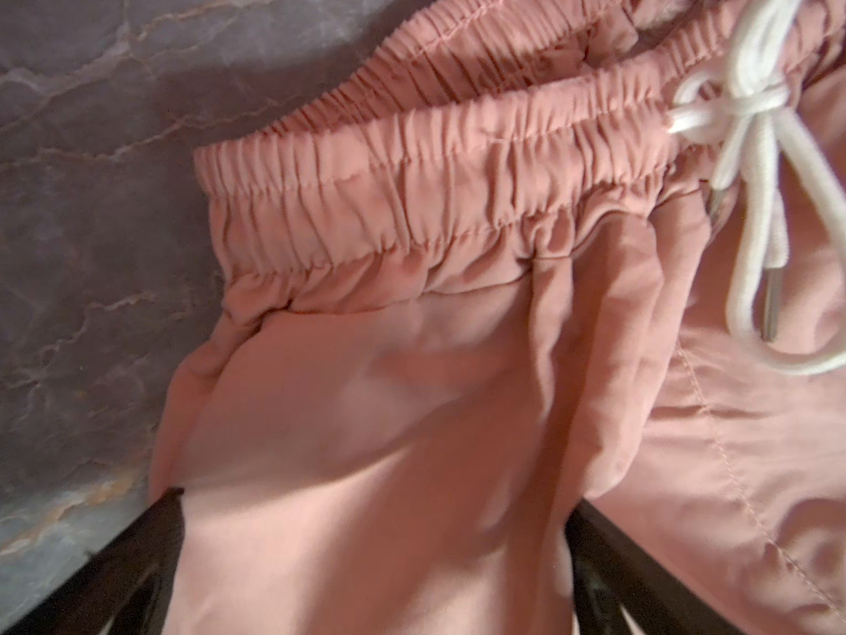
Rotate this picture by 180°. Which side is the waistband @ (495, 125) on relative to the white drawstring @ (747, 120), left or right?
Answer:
right
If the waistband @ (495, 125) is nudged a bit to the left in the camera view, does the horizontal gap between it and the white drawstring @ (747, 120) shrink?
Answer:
no
